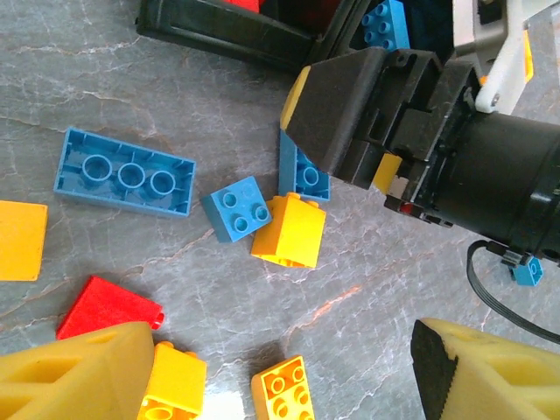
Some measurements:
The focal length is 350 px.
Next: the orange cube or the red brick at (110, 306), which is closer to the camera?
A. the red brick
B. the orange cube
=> A.
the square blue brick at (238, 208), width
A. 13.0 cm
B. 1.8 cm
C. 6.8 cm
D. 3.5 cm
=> D.
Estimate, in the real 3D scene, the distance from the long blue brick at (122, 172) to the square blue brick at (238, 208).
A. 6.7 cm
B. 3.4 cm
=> A.
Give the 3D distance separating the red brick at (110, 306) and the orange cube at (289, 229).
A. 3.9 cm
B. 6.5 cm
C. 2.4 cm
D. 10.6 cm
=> D.
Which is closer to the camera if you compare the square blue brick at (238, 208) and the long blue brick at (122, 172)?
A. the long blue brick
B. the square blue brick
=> A.
